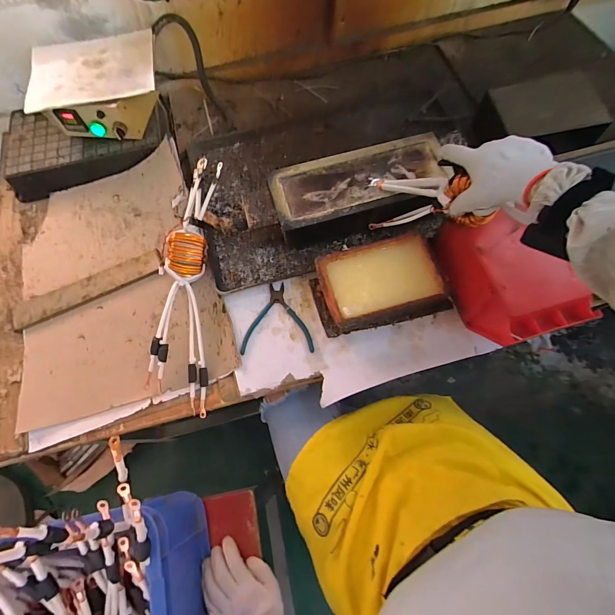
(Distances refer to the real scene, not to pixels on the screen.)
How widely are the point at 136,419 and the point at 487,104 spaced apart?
3.125 feet

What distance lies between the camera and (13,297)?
2.244 ft

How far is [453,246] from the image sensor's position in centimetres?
57.9

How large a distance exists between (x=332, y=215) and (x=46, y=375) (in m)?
0.611

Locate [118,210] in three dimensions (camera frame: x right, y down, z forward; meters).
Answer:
(-0.431, -0.220, 0.754)

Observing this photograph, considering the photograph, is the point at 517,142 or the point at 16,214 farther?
the point at 16,214

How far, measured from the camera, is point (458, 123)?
2.527 feet

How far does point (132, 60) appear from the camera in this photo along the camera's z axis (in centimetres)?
69.6

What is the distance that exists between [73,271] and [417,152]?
0.754 m

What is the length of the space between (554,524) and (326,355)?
392mm

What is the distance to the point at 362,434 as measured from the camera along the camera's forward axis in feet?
1.911

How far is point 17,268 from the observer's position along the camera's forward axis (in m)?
0.709

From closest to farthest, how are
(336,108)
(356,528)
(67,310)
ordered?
(356,528) < (67,310) < (336,108)

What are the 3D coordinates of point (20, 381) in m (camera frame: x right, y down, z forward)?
(-0.539, 0.139, 0.622)

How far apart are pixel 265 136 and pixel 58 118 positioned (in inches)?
17.34

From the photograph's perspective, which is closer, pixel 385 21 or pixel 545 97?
pixel 545 97

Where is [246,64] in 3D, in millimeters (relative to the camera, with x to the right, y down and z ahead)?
(-162, -643, 877)

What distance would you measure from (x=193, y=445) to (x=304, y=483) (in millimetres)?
905

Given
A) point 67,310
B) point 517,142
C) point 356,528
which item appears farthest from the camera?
point 67,310

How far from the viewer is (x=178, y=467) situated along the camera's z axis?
1280 millimetres

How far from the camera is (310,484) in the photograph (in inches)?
20.81

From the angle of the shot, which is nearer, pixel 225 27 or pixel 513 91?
pixel 513 91

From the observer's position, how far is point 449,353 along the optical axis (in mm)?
594
